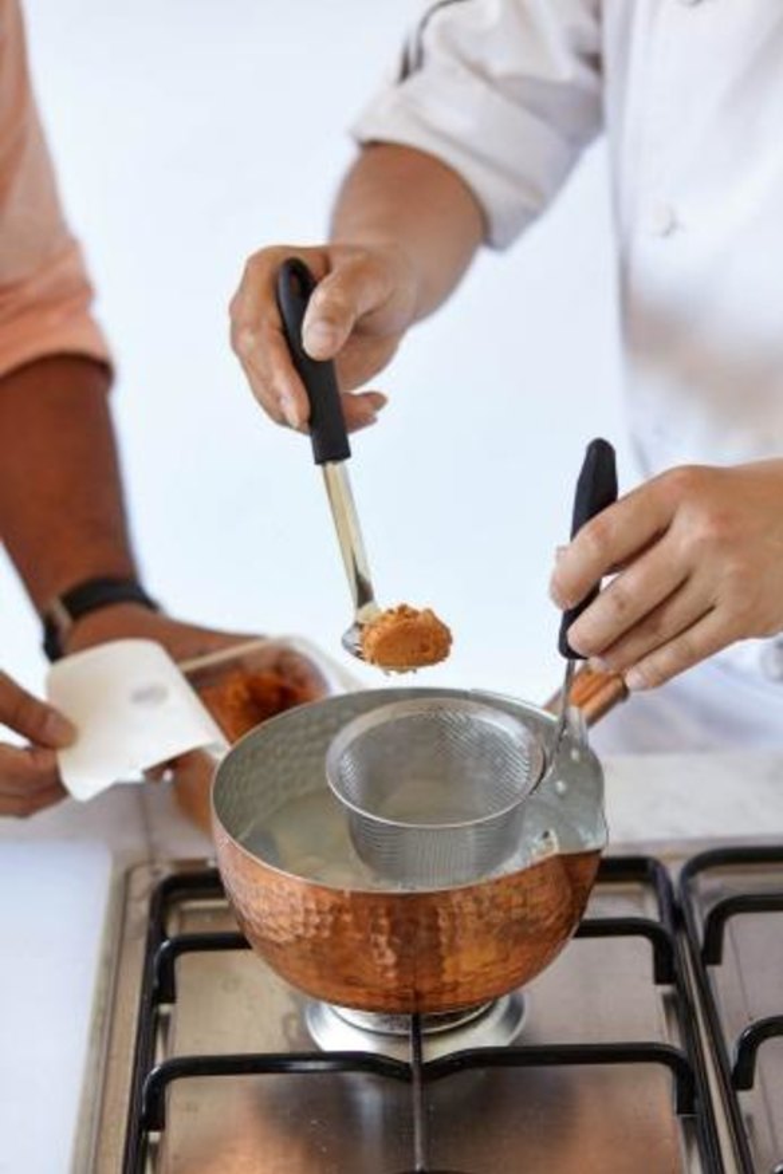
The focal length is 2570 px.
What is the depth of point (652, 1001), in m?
1.23
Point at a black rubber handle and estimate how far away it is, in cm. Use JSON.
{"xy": [587, 508], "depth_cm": 115.6}
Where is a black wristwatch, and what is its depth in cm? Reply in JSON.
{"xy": [86, 605], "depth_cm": 159.5}
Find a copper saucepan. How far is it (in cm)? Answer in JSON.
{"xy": [402, 922], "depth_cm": 109.8}
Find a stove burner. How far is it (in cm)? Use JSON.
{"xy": [432, 1025], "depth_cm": 119.1}
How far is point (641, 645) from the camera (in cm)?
119.3
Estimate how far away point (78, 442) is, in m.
1.67
